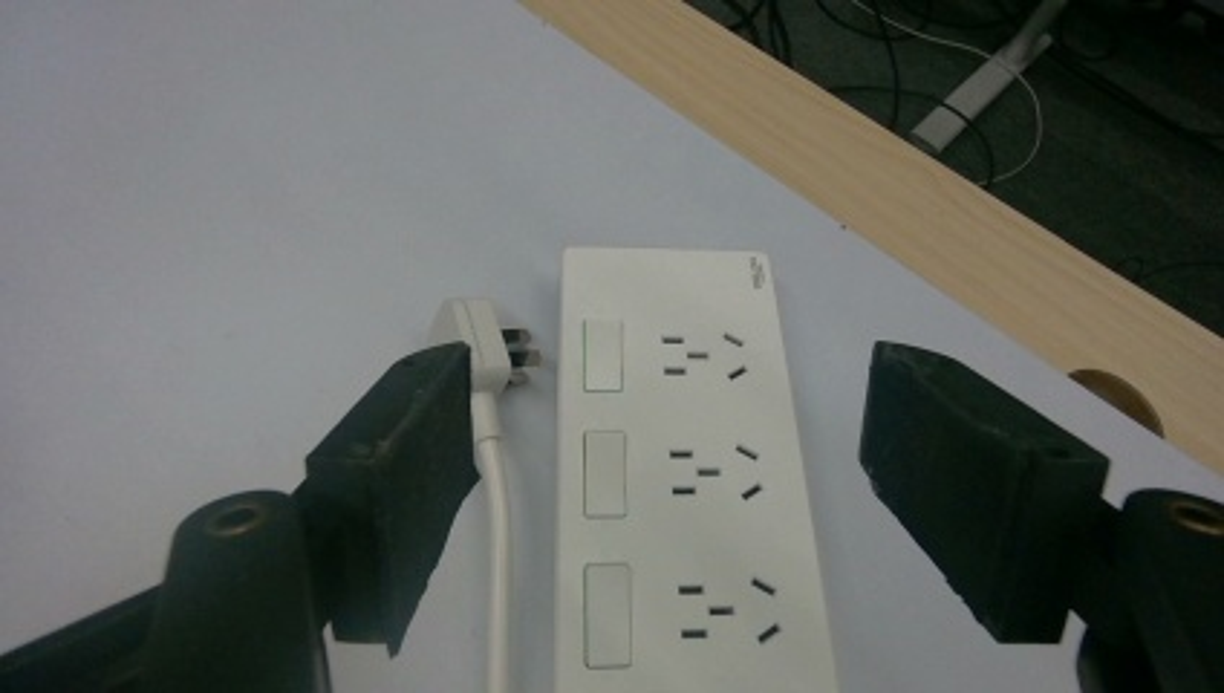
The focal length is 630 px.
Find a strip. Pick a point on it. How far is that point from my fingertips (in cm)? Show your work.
Where the fingertips would meet: pixel (660, 382), depth ~ 11.2 cm
Strip: pixel (694, 477), depth ~ 21.2 cm
Forward = object depth - fingertip depth = 21.2 - 11.2 = 10.0 cm
Right of the fingertips ~ 1.9 cm
Down from the fingertips ~ 3.8 cm
Total distance = sqrt(forward**2 + right**2 + down**2) = sqrt(10.0**2 + 1.9**2 + 3.8**2) = 10.9 cm
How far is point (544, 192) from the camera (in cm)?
29.4
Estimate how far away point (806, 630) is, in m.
0.193
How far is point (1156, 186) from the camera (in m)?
1.203
